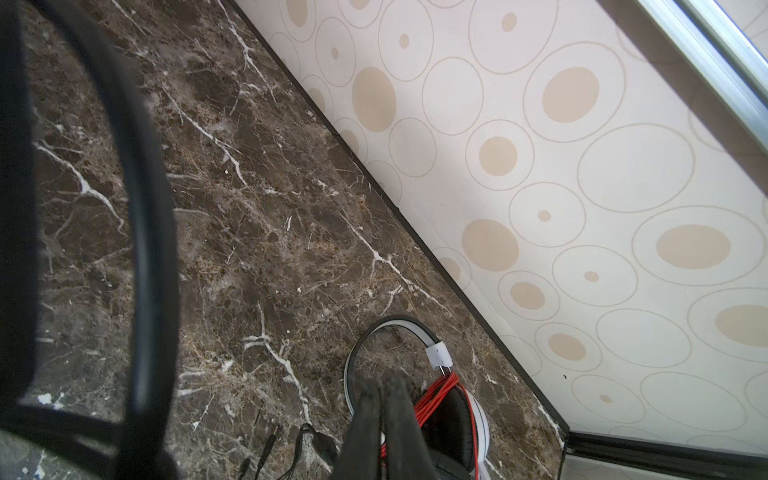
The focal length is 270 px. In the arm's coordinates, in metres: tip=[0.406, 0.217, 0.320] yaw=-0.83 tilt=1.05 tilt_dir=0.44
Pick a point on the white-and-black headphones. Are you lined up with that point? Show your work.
White-and-black headphones: pixel (446, 431)
Going straight down, the gripper lands at: (263, 396)
Error right in the image ≈ 0.227 m
Error up in the image ≈ -0.038 m
Image right, in the arm's axes = (cos(yaw), sin(yaw)) = (cos(-0.83), sin(-0.83)) = (0.675, -0.738)
Image up, in the arm's axes = (-sin(yaw), cos(yaw)) = (0.738, 0.675)
Move = error right × image right + error up × image up = 0.227 × (0.675, -0.738) + (-0.038) × (0.738, 0.675) = (0.125, -0.193) m
New position = tip + move = (0.406, 0.217) + (0.125, -0.193) = (0.531, 0.024) m
Distance to move = √(0.125² + (-0.193)²) = 0.230 m
Lined up (within 0.02 m)? 0.230 ≥ 0.02, so no
